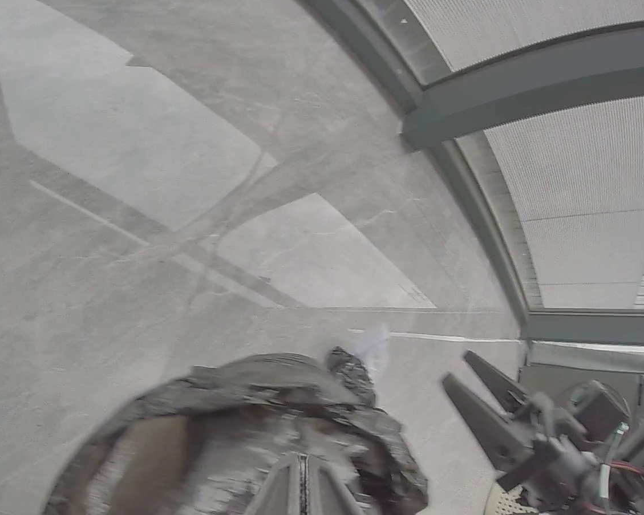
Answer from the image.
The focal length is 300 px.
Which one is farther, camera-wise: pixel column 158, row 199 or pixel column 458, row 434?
Pixel column 458, row 434

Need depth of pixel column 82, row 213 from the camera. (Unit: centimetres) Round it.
25 centimetres

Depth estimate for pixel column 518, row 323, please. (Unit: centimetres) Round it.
152 centimetres

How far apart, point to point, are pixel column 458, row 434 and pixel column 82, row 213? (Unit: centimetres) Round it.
111 centimetres

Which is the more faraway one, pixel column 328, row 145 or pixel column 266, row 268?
Pixel column 328, row 145

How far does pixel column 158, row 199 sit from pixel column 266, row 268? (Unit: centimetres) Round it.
16 centimetres

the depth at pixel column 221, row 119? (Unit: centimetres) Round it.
37 centimetres

